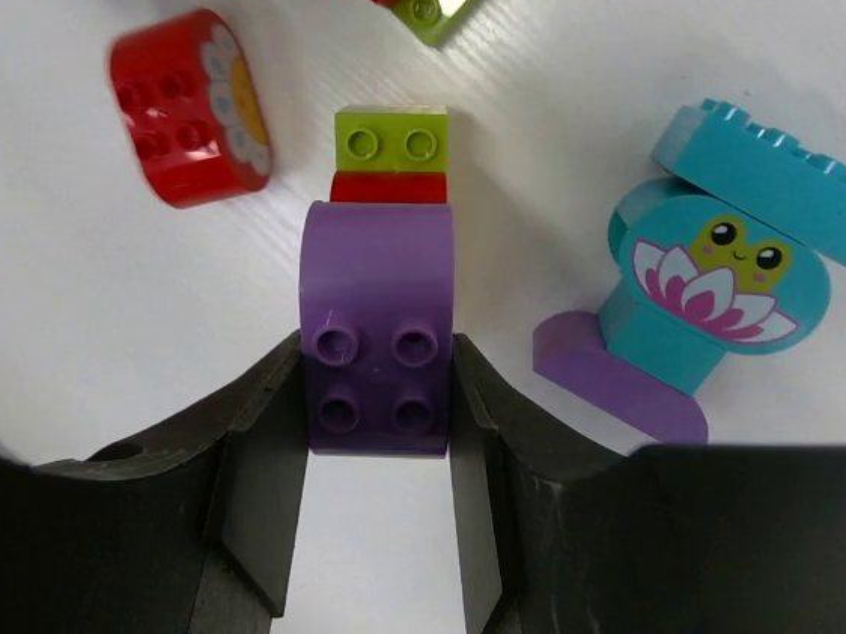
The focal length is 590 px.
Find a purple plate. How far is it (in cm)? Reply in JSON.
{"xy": [610, 363], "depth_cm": 19.2}
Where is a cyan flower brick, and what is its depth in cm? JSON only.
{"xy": [729, 265], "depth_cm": 17.5}
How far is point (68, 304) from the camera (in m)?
0.271
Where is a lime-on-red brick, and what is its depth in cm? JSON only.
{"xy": [390, 152], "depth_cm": 16.7}
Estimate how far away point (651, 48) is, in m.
0.189
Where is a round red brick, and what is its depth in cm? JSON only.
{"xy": [185, 107], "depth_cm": 18.8}
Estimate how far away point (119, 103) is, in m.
0.191
